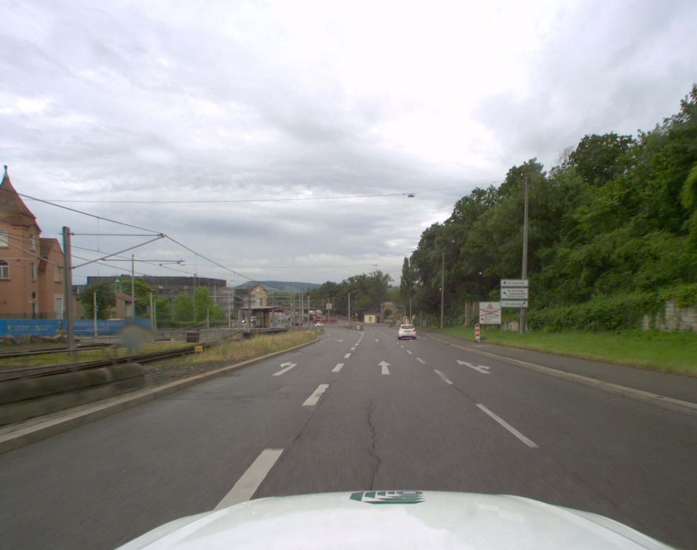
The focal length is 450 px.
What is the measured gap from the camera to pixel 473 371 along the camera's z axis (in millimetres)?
13655

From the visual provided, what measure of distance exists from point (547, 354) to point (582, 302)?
13948mm

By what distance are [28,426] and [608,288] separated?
27441 millimetres

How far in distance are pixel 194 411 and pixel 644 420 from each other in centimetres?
752

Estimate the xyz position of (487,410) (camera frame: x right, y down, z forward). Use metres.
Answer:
(2.44, 2.33, 7.38)

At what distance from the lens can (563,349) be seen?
18.7 metres

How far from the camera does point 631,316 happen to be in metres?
20.6

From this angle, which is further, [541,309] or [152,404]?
[541,309]

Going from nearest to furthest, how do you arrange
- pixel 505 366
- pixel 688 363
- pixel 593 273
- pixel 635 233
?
pixel 688 363 → pixel 505 366 → pixel 635 233 → pixel 593 273

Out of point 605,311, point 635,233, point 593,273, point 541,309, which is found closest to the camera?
point 605,311

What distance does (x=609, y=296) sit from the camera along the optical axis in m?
24.8

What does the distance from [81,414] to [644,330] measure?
2154 cm

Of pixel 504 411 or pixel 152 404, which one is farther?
pixel 152 404

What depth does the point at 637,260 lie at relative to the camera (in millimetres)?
25319

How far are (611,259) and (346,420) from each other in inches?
981

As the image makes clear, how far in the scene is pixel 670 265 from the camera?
1927cm

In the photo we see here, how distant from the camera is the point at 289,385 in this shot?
11.4 metres

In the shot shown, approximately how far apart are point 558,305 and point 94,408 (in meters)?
31.0

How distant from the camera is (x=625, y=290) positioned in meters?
23.1

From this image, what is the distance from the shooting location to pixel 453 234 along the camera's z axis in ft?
242

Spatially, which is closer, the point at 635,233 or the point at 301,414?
the point at 301,414

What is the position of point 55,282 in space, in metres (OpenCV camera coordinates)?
(-40.70, 1.31, 65.91)

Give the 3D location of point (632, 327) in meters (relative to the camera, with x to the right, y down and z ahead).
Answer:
(13.79, 2.50, 20.42)
